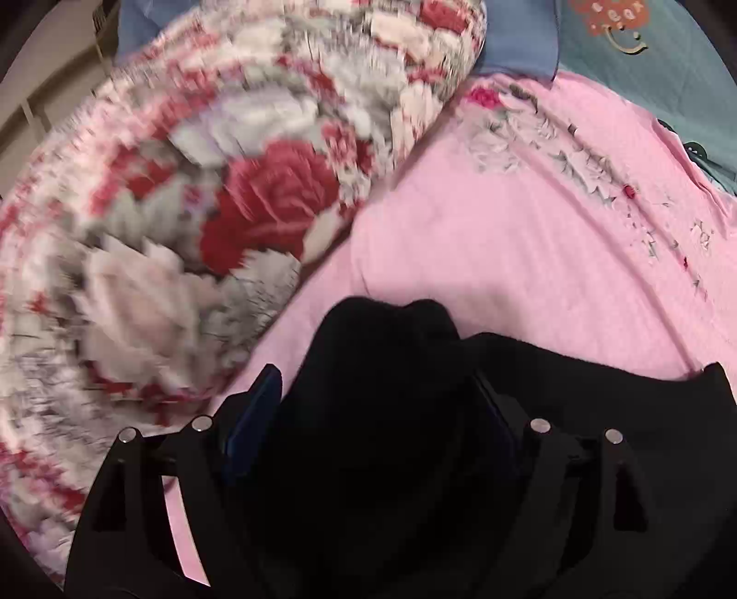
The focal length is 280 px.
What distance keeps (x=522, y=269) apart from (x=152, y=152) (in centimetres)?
21.5

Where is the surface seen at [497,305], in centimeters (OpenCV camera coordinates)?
(7.5, 0.7, 15.3)

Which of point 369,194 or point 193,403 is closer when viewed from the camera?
point 193,403

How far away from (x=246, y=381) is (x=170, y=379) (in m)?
0.049

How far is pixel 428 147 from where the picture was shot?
0.762ft

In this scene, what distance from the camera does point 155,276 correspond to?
0.298 ft

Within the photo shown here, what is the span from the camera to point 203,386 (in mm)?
118

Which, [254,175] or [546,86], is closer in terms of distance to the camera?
[254,175]

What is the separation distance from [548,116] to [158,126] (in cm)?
36.4

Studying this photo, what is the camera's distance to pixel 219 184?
105mm

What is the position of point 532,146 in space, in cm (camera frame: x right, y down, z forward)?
(16.0, -14.3, 21.5)

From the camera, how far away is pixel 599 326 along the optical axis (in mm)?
135

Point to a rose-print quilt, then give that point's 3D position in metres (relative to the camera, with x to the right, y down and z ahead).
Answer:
(220,216), at (-0.064, -0.033, 0.108)

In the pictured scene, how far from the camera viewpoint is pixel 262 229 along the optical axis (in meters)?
0.123

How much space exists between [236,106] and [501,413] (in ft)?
0.576

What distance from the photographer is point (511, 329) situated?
145 mm

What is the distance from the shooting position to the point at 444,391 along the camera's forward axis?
11.3cm

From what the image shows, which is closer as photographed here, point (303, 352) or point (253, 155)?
point (253, 155)
